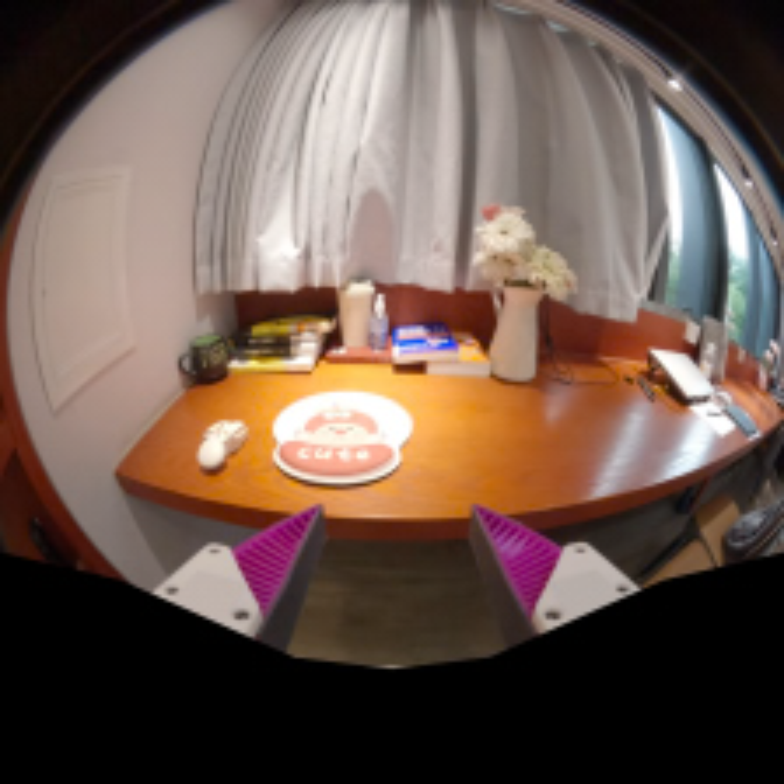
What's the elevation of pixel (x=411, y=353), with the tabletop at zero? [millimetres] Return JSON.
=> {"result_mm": 49}
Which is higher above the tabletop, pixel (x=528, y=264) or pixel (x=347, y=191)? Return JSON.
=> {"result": "pixel (x=347, y=191)"}
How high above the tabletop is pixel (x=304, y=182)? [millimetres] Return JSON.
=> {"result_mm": 426}
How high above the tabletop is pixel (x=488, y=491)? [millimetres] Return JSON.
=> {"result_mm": 0}
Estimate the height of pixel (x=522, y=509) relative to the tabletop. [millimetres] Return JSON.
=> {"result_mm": 0}
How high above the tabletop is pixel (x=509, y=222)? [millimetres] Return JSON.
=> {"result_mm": 353}
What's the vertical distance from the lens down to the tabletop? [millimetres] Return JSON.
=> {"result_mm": 294}
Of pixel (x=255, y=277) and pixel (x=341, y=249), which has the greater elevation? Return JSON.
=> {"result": "pixel (x=341, y=249)"}
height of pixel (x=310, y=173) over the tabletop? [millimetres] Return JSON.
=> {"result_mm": 448}
